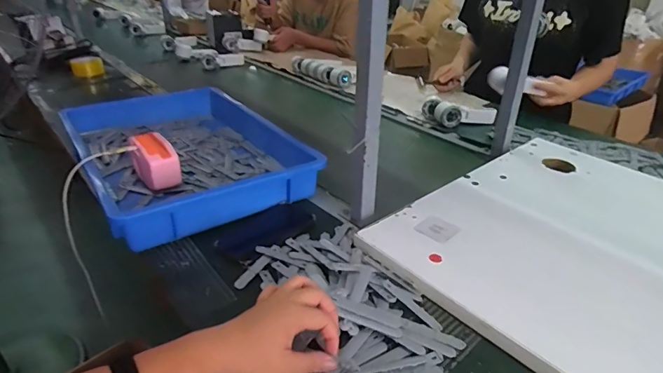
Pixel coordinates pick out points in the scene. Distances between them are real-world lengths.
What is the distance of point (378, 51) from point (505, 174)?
1.339ft

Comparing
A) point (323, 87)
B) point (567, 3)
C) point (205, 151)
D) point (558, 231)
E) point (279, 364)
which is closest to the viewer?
point (279, 364)

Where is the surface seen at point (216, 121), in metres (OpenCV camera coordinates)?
(-0.314, -0.177, 1.185)

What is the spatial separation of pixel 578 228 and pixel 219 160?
2.367ft

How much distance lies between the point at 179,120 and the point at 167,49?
3.982 ft

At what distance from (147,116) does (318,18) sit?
1.345 m

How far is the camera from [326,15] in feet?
7.282

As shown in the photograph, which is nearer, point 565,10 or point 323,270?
point 323,270

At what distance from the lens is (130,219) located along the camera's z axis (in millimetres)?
632

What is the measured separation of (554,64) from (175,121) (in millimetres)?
1143

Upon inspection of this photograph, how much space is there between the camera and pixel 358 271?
594 millimetres

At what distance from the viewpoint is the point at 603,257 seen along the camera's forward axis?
71.2 cm

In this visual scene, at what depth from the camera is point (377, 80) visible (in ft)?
2.073

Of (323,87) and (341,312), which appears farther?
(323,87)

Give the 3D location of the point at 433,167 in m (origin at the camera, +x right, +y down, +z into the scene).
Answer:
(0.259, -0.047, 1.099)

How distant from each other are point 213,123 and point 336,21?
126.3 cm

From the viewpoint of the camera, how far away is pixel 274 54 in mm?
2117

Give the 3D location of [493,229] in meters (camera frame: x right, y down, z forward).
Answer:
(0.269, 0.072, 0.718)

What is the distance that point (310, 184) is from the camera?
815 millimetres

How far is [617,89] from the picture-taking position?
2291mm

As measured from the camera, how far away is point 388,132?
116.0 cm

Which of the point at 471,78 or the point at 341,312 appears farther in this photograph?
the point at 471,78

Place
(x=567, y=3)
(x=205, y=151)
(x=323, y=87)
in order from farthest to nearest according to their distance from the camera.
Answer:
(x=323, y=87)
(x=567, y=3)
(x=205, y=151)
